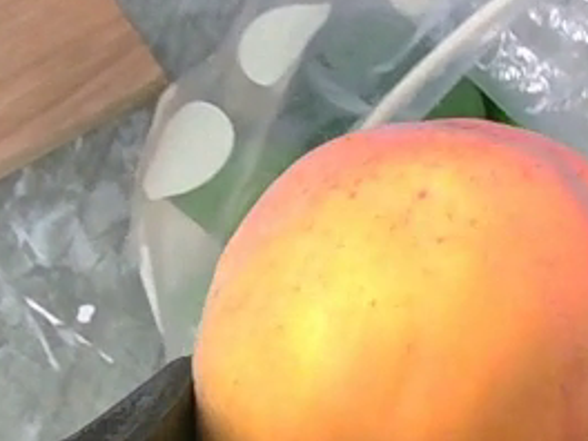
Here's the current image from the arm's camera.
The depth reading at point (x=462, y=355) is 11.2 centimeters.
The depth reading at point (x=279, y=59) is 25.5 centimeters.
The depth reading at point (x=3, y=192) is 39.9 centimeters.
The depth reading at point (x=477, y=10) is 24.0 centimeters.
